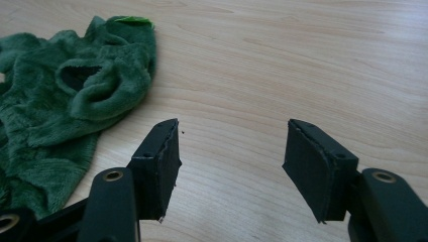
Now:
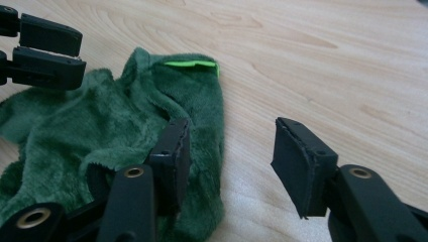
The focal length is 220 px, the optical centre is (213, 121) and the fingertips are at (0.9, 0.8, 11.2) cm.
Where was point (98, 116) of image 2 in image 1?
[67, 52]
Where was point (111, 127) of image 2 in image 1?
[77, 57]
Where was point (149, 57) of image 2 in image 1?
[104, 20]
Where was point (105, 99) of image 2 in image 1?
[72, 44]
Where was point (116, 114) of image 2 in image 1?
[80, 51]
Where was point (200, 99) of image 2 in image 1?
[138, 36]
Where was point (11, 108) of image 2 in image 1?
[0, 46]
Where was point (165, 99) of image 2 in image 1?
[114, 36]
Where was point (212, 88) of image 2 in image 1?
[147, 32]
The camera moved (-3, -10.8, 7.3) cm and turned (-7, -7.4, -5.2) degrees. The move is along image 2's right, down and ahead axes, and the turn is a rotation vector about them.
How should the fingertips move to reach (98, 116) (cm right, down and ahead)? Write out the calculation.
Same point in image 1: (67, 52)
Lens distortion: small
Without the rotation = (67, 52) rotated by (7, 7.4, 5.2) degrees = (107, 16)
Parallax in y = 16 - 116 = -100 px
Pixels from centre = 16 - 121 = -105 px
Depth = (focal length × move down - pixels from centre × move ahead) / parallax = (220 × (-10.8) - (-105) × 7.3) / (-100) = (-2376 - (-766.5)) / (-100) = -1609.5 / (-100) = 16.1 cm
Right of the camera = (x - centre x) × depth / focal length = (98 - 213) × 16.1 / 220 = -8.4 cm
Down from the camera = (y - centre y) × depth / focal length = (116 - 121) × 16.1 / 220 = -0.4 cm
From the fingertips = (right, down, depth) - fingertips = (-8.4, -0.4, 16.1) - (0.9, 0.8, 11.2) = (-9.3, -1.2, 4.9) cm
Is that point where the fingertips would close? no
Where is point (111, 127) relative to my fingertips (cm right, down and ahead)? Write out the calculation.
Same point in image 1: (77, 57)
Lens distortion: small
Without the rotation = (77, 57) rotated by (7, 7.4, 5.2) degrees = (116, 21)
Parallax in y = 21 - 127 = -106 px
Pixels from centre = 21 - 121 = -100 px
Depth = (focal length × move down - pixels from centre × move ahead) / parallax = (220 × (-10.8) - (-100) × 7.3) / (-106) = (-2376 - (-730)) / (-106) = -1646 / (-106) = 15.5 cm
Right of the camera = (x - centre x) × depth / focal length = (111 - 213) × 15.5 / 220 = -7.2 cm
Down from the camera = (y - centre y) × depth / focal length = (127 - 121) × 15.5 / 220 = 0.4 cm
From the fingertips = (right, down, depth) - fingertips = (-7.2, 0.4, 15.5) - (0.9, 0.8, 11.2) = (-8.1, -0.4, 4.3) cm
Is that point where the fingertips would close? no
